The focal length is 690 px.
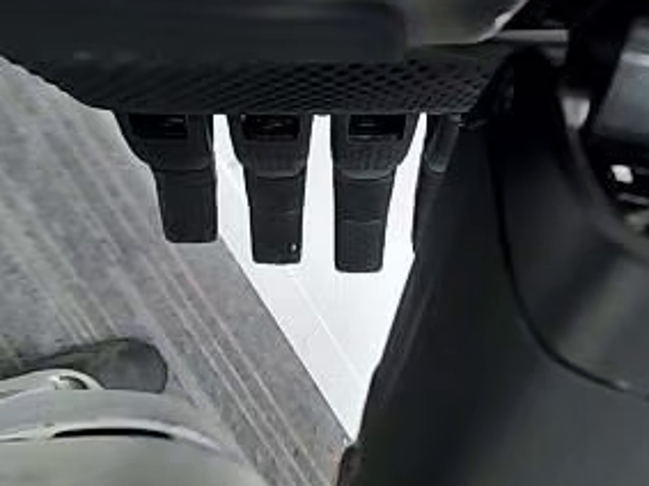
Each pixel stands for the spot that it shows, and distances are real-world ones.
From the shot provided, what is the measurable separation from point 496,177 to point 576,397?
0.022 metres

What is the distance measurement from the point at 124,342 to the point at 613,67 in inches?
22.58

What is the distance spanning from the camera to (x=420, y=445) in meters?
0.082

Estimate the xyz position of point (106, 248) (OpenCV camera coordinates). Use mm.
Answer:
(-186, 5, 593)

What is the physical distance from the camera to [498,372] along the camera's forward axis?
0.224 feet

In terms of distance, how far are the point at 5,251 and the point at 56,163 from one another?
0.271ft

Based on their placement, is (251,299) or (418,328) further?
(251,299)

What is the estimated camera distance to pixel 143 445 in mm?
107

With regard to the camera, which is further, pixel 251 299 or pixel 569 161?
pixel 251 299

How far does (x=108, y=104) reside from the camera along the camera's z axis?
0.304ft

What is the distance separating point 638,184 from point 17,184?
0.579m

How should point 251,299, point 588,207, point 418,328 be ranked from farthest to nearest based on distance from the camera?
point 251,299, point 418,328, point 588,207

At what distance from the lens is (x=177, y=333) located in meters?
0.613

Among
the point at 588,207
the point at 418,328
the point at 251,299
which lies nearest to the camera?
the point at 588,207

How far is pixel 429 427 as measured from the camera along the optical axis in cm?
8.0

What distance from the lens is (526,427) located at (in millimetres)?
69

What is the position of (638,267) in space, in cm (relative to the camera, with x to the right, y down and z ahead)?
(2.5, 0.2, 5.5)

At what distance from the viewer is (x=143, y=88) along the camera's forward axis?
0.088m

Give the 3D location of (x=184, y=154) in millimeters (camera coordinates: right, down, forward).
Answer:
(-24, -15, 120)

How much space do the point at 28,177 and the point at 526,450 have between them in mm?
572

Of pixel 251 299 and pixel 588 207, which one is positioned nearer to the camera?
pixel 588 207

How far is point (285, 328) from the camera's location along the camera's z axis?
2.167 feet
